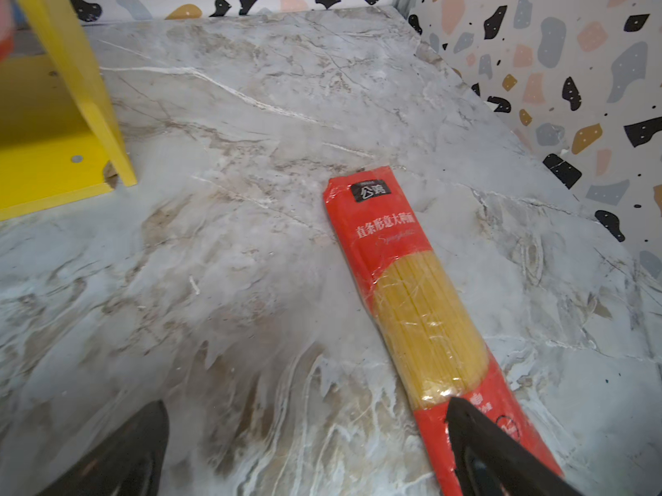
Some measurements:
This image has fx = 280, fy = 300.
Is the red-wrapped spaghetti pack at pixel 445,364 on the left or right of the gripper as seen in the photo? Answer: right
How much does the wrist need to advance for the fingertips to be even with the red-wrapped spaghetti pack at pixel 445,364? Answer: ~9.7 centimetres
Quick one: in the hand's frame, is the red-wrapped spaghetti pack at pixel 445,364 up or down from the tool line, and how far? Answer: down by 7.8 centimetres
